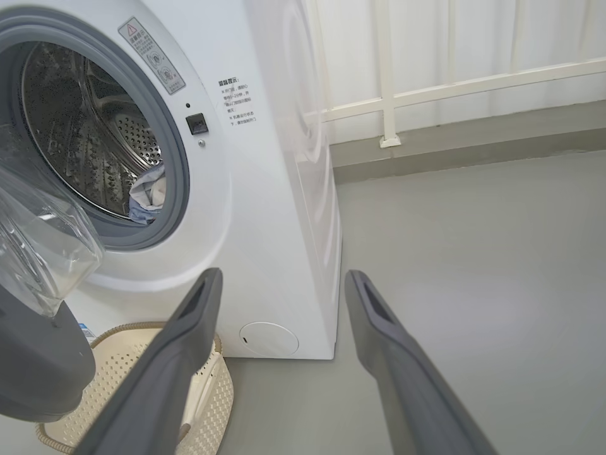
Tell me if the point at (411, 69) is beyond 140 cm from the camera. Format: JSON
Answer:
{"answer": false}
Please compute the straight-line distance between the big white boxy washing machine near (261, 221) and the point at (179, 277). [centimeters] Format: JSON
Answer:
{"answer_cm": 19.2}
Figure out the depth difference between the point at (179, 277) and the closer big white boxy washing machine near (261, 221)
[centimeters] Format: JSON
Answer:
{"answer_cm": 9.2}
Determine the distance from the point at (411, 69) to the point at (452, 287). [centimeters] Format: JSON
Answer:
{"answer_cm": 70.9}
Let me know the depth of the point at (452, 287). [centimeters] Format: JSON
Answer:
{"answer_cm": 63.5}
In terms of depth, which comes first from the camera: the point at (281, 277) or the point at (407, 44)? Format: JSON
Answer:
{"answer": "point at (281, 277)"}
